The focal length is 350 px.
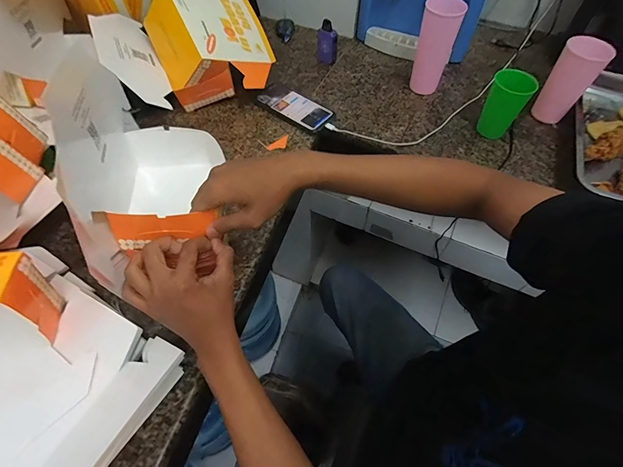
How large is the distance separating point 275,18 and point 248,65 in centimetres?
33.4

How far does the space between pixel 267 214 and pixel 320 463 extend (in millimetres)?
1006

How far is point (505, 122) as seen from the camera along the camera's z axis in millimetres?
671

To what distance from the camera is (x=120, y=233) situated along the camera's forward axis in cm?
40.1

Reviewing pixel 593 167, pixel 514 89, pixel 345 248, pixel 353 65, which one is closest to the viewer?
pixel 514 89

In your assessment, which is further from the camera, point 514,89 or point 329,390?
point 329,390

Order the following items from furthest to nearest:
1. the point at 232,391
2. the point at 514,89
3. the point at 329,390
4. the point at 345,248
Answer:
the point at 345,248
the point at 329,390
the point at 514,89
the point at 232,391

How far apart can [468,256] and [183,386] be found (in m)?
0.661

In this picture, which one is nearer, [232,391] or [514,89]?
[232,391]

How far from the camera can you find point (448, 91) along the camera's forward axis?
77.1cm

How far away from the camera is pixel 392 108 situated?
29.15 inches

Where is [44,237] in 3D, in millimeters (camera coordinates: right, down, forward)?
(-390, 7, 515)

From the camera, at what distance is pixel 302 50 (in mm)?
862

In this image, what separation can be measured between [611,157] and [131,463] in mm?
879

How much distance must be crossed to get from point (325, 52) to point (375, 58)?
0.137 metres

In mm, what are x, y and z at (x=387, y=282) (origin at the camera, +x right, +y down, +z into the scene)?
(287, 183, 1323)

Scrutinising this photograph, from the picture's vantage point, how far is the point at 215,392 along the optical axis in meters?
0.380

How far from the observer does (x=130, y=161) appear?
1.743 feet

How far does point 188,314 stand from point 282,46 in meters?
0.745

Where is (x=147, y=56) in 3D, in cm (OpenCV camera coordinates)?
(-32.2, -34.7, 69.2)

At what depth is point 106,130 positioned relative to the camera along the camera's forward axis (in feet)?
1.646

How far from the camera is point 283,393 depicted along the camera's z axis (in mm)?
1111

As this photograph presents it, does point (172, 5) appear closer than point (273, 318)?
Yes
